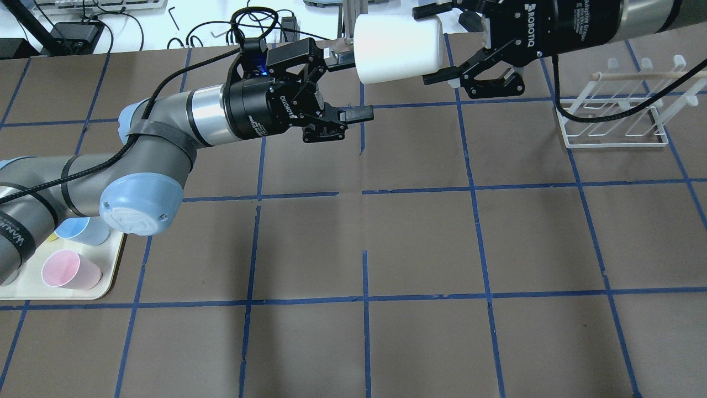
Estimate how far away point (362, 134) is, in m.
0.947
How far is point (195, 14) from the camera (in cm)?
127.5
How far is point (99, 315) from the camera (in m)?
0.802
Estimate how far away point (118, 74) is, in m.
1.084
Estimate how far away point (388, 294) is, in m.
0.785
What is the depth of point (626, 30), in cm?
36.0
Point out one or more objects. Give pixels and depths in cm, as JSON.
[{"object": "pink plastic cup", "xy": [64, 268], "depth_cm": 80.7}]
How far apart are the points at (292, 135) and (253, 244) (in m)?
0.288
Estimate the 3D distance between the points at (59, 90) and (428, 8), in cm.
113.3
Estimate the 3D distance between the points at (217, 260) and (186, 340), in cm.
16.8
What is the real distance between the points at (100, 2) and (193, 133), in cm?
115.3
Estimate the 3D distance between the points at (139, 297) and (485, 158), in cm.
82.2
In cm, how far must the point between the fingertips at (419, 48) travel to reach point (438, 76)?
3.6
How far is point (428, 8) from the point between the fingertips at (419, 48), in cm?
4.0
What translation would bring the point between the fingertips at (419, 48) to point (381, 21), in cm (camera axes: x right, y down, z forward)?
-4.1, -2.4, -0.8
